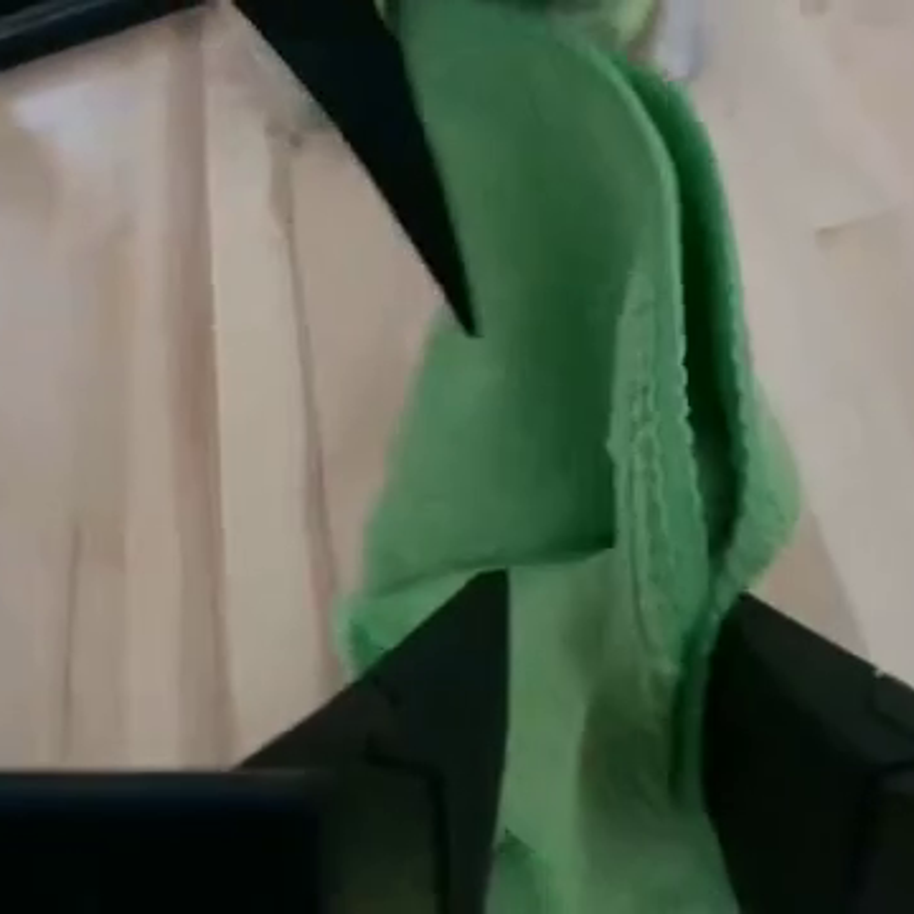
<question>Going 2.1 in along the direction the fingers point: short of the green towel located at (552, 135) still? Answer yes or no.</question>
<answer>No</answer>
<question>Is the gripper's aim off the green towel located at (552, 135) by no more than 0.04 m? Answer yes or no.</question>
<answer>No</answer>
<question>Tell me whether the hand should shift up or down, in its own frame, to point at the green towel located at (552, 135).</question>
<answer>Up</answer>
